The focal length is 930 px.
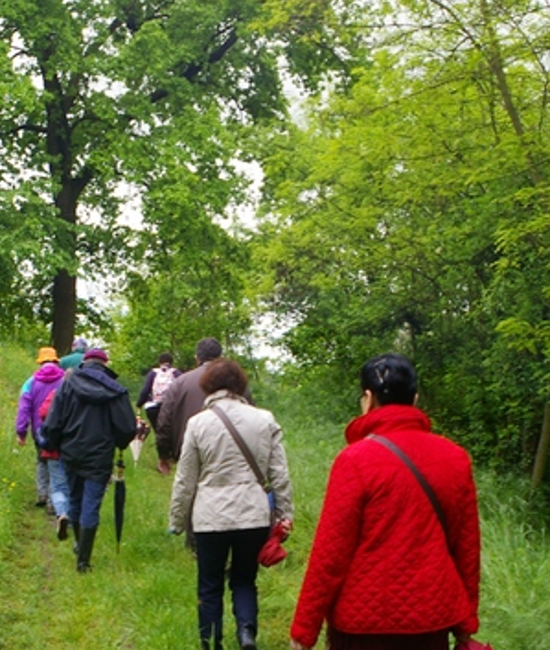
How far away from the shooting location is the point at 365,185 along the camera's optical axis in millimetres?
13009

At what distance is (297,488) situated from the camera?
31.9 ft

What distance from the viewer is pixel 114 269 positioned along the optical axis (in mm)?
24313

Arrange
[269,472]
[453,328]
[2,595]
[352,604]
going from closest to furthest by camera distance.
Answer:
1. [352,604]
2. [269,472]
3. [2,595]
4. [453,328]

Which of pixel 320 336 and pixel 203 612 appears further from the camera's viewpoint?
pixel 320 336

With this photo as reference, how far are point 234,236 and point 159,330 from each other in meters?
3.43

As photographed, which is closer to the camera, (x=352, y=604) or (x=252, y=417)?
(x=352, y=604)

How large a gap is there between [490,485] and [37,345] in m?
17.7

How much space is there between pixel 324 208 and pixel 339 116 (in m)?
3.29

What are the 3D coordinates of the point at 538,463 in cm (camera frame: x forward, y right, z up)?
(1186, 328, -173)

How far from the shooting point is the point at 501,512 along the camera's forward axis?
8760 mm

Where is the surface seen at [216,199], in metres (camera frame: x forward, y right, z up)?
(21.84, -1.38, 2.91)

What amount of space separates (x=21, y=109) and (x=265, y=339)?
7.76 metres

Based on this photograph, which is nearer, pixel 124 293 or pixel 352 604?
pixel 352 604

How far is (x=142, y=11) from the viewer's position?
77.4 feet

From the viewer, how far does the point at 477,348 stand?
533 inches

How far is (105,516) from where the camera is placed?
955 centimetres

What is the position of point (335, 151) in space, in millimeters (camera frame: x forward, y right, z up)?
(11678, 743, 2133)

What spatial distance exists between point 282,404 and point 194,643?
548 inches

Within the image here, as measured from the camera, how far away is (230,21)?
76.4 feet

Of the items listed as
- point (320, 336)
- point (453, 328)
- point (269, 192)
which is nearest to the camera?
point (453, 328)

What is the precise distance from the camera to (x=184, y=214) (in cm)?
2175

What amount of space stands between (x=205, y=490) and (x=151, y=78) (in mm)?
18673
